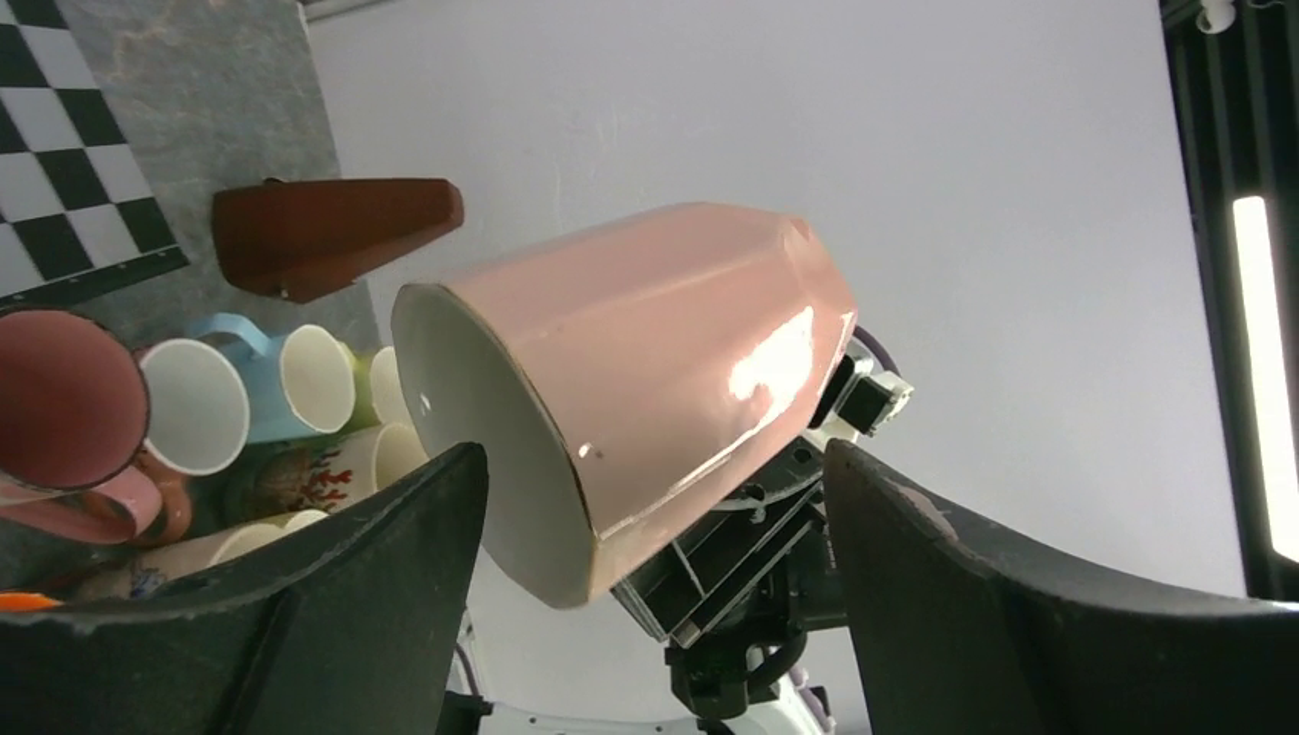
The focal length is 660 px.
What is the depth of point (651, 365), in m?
0.135
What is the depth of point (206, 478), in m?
0.489
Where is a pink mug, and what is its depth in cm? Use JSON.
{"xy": [74, 394], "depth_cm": 31.4}
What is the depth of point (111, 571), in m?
0.352
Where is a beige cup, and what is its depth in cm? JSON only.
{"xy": [624, 352], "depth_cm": 13.2}
